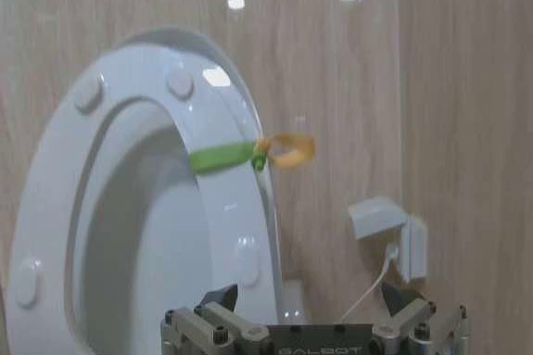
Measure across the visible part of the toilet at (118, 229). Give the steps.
Real size ≈ 35.5 cm
Edges: (13, 243), (273, 210)
Size in pixels = √((273 − 13)² + (243 − 210)²) = 262 px
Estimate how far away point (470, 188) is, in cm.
47.2
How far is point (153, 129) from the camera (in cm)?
48.0
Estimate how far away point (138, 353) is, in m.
0.494
